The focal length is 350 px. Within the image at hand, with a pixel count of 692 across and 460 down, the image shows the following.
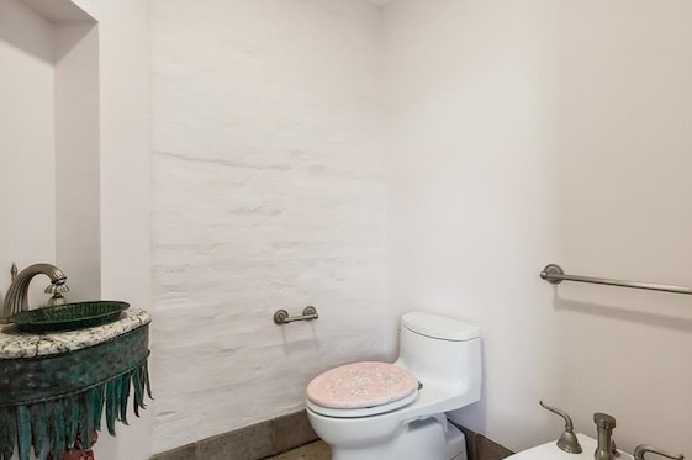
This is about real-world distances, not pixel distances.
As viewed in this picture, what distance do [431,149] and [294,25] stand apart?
2.94 ft

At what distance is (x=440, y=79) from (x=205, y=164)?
1.14 metres

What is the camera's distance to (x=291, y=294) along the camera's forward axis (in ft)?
5.55

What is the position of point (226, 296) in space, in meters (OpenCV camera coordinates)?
(-0.51, 0.29, 1.53)

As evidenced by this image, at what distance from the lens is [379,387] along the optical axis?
128cm

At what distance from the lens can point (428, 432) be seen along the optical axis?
4.49 feet

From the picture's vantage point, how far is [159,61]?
4.61 ft

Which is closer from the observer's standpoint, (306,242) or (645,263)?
(645,263)

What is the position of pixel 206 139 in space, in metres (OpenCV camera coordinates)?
(-0.58, -0.38, 1.50)

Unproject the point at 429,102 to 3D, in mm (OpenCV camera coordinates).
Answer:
(412, -618, 1695)

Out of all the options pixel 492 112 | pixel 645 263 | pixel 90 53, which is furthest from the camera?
pixel 492 112

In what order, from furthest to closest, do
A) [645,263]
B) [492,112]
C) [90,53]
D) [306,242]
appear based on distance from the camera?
[306,242] > [492,112] > [90,53] > [645,263]

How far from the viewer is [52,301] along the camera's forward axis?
3.63 ft

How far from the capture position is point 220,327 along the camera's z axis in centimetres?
152

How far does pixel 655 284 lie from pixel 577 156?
0.46 metres

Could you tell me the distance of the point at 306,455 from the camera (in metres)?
1.63

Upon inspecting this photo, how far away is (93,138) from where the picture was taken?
46.9 inches

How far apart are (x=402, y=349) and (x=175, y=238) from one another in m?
1.10

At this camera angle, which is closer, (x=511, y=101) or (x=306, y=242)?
(x=511, y=101)

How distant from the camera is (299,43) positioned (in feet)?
5.67

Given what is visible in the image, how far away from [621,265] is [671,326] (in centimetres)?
20

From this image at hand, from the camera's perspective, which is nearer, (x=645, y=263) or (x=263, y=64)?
(x=645, y=263)

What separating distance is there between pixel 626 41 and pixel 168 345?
1914mm
